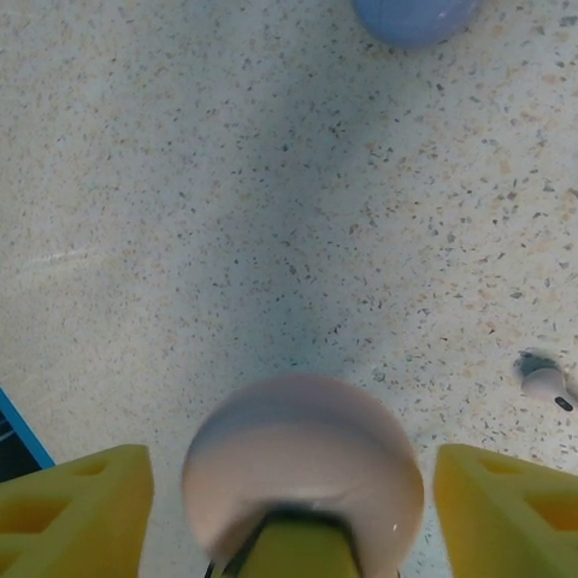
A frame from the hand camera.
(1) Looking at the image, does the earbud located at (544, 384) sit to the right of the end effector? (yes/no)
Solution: Yes
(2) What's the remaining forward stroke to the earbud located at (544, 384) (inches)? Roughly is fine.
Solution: 3 inches ahead.
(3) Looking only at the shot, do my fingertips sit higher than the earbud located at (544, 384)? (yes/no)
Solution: No.
